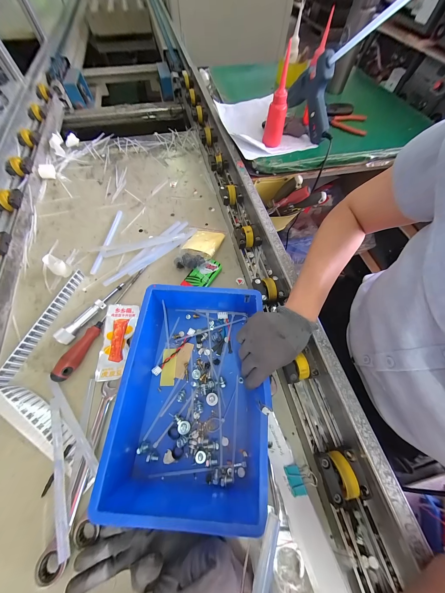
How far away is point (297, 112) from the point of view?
58.7 centimetres

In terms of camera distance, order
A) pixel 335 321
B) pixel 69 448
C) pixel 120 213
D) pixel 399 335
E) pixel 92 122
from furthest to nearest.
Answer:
pixel 92 122 > pixel 335 321 > pixel 120 213 > pixel 69 448 > pixel 399 335

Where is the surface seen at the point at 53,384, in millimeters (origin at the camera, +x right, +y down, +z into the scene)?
(-292, 151, 332)

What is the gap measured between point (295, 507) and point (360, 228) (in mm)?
420

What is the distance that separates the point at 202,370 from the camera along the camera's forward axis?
0.35 m

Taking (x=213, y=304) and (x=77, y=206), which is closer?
(x=213, y=304)

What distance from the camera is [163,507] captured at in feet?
0.75

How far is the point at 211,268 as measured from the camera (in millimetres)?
444

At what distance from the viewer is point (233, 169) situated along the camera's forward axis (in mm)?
565

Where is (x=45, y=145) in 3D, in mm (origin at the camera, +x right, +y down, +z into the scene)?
(-588, -501, 639)

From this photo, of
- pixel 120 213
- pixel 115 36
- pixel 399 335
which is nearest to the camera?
pixel 399 335

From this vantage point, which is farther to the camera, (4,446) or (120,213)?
(120,213)

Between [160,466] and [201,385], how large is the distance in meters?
0.12

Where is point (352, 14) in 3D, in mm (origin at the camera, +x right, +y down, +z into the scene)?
(359, -776, 530)

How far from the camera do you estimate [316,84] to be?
0.47 meters

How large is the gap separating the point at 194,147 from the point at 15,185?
54.6cm

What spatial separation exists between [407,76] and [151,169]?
0.98 m

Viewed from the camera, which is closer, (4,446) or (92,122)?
(4,446)

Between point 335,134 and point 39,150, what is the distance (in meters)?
0.93

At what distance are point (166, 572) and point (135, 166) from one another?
0.89 m

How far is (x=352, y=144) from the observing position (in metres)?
0.54

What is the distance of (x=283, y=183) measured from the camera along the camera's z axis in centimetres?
53.1

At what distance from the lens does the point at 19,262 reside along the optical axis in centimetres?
44.8
